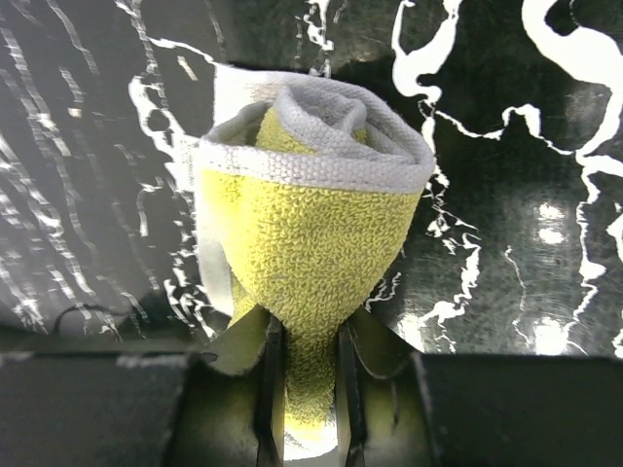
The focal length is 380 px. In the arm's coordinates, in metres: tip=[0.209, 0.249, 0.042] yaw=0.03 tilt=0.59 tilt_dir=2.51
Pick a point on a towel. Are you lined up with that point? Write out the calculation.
Towel: pixel (308, 182)
Where the gripper would land: (344, 248)
Error right in the image ≈ 0.021 m (measured in the arm's xy plane; from this camera angle, the point appears left of the landing spot)
Error up in the image ≈ 0.060 m
Image right, in the arm's axes = (cos(yaw), sin(yaw)) = (cos(0.03), sin(0.03)) = (1.000, 0.030)
Image up, in the arm's axes = (-sin(yaw), cos(yaw)) = (-0.030, 1.000)
Move = error right × image right + error up × image up = 0.021 × (1.000, 0.030) + 0.060 × (-0.030, 1.000) = (0.019, 0.061) m
Target = tip + move = (0.209, 0.249) + (0.019, 0.061) = (0.228, 0.310) m
Distance to move = √(0.019² + 0.061²) = 0.064 m
Lined up (within 0.02 m)? 0.064 ≥ 0.02, so no
